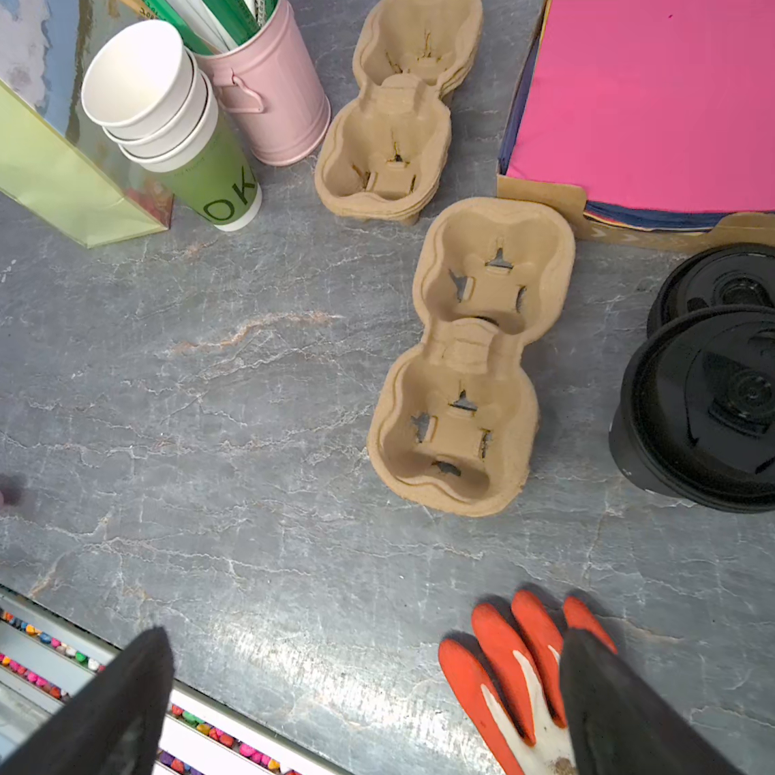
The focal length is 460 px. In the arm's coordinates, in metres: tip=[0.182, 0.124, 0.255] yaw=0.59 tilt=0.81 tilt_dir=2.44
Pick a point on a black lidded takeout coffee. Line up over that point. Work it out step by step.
Black lidded takeout coffee: pixel (735, 411)
Spot straight below the gripper: (459, 580)
Gap right in the picture ≈ 0.130 m
Gap up in the picture ≈ 0.070 m
Picture right, in the arm's axes = (cos(yaw), sin(yaw)) = (cos(0.59), sin(0.59)) = (0.831, 0.556)
Picture up, in the arm's axes = (-sin(yaw), cos(yaw)) = (-0.556, 0.831)
Move = gap right * picture right + gap up * picture up = 0.130 * (0.831, 0.556) + 0.070 * (-0.556, 0.831) = (0.069, 0.130) m
New position = tip + move = (0.182, 0.124) + (0.069, 0.130) = (0.251, 0.254) m
Distance to move = sqrt(0.069^2 + 0.130^2) = 0.147 m
Already lined up (within 0.02 m)? 0.147 >= 0.02, so no
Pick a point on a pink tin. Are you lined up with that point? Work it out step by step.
Pink tin: pixel (268, 99)
Spot straight below the gripper: (459, 580)
Gap right in the picture ≈ -0.130 m
Gap up in the picture ≈ 0.366 m
Picture right, in the arm's axes = (cos(yaw), sin(yaw)) = (cos(0.59), sin(0.59)) = (0.831, 0.556)
Picture up, in the arm's axes = (-sin(yaw), cos(yaw)) = (-0.556, 0.831)
Move = gap right * picture right + gap up * picture up = -0.130 * (0.831, 0.556) + 0.366 * (-0.556, 0.831) = (-0.312, 0.232) m
New position = tip + move = (0.182, 0.124) + (-0.312, 0.232) = (-0.130, 0.356) m
Distance to move = sqrt((-0.312)^2 + 0.232^2) = 0.389 m
Lined up (within 0.02 m)? 0.389 >= 0.02, so no
